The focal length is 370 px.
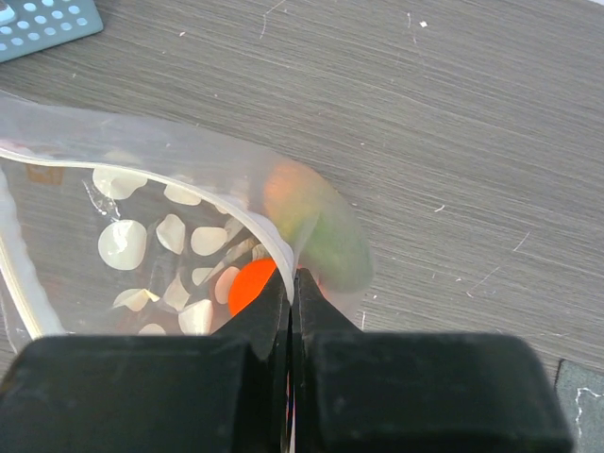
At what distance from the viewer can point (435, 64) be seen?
1.320 feet

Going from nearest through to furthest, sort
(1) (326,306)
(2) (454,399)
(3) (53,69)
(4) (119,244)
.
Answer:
(2) (454,399) < (1) (326,306) < (4) (119,244) < (3) (53,69)

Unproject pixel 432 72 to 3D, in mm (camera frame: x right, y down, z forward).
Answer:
(148, -173, 400)

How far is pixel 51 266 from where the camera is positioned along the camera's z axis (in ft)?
1.053

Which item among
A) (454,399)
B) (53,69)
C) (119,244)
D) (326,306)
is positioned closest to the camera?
(454,399)

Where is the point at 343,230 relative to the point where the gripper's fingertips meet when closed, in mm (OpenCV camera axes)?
(47, -18, 208)

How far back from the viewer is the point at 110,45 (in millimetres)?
366

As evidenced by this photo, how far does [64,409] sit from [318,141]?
359 millimetres

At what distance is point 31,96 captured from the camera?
0.348 meters

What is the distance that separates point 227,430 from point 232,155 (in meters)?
0.339

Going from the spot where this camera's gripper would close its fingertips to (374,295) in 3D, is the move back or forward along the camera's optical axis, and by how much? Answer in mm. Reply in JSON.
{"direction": "forward", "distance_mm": 202}

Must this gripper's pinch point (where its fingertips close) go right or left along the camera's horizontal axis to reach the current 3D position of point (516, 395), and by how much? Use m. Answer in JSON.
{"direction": "right", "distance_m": 0.021}

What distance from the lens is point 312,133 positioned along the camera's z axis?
0.373 meters

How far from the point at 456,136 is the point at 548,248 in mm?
150

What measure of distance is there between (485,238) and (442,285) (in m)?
0.069

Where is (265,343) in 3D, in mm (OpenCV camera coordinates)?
(-6, 23, 75)

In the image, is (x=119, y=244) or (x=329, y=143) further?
(x=329, y=143)

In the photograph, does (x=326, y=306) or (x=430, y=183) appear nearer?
(x=326, y=306)

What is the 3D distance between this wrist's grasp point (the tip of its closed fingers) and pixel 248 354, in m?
0.108

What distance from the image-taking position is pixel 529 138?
399 millimetres

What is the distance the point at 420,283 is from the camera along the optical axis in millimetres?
358

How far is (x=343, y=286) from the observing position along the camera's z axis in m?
0.349

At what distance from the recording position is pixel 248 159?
358 mm

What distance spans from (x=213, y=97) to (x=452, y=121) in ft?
0.821

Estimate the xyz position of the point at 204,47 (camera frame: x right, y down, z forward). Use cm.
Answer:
(-9.5, -18.7, 37.6)

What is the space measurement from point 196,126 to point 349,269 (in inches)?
7.97

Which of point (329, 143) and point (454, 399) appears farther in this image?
point (329, 143)
